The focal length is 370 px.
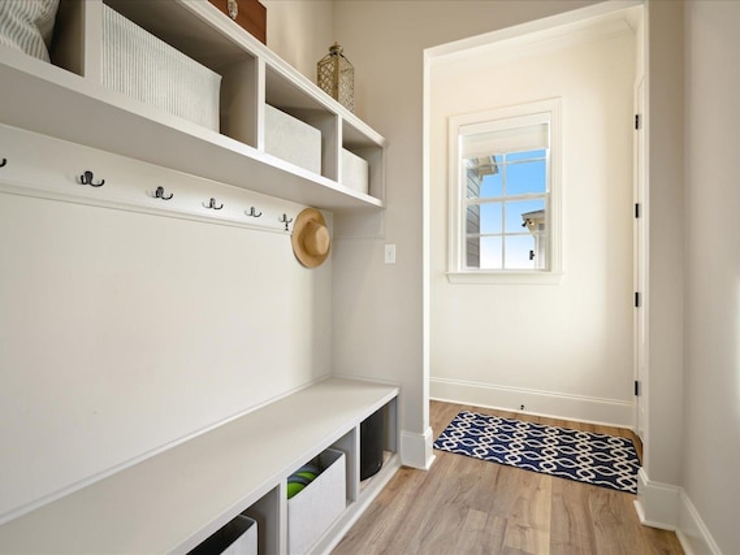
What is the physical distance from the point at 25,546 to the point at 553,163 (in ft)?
10.8

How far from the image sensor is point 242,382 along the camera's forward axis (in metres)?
1.60

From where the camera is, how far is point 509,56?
294cm

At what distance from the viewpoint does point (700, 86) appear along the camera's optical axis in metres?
1.39

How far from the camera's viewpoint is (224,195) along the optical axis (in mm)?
1502

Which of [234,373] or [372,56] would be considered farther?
[372,56]

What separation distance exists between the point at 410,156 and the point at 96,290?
1570 mm

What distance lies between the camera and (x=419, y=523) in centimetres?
159

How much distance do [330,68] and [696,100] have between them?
1578 millimetres

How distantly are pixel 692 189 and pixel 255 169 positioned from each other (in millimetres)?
1716

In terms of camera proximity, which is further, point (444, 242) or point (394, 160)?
point (444, 242)

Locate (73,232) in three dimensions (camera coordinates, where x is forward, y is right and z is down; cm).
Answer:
(106, -84, -13)

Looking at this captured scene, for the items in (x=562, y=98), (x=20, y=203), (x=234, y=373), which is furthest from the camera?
(x=562, y=98)

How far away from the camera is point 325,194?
1724mm

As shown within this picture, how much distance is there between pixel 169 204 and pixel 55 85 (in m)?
0.59

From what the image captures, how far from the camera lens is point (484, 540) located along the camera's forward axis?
148cm

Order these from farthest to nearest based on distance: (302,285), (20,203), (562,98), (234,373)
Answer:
1. (562,98)
2. (302,285)
3. (234,373)
4. (20,203)

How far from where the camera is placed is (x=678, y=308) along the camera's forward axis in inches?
61.6

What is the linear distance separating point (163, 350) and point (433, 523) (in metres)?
1.31

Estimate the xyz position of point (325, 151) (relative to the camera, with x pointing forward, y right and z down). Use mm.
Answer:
(1684, -200, -574)

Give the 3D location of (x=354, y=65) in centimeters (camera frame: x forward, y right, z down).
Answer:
(223, -9, -128)

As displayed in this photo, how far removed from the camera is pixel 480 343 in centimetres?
307
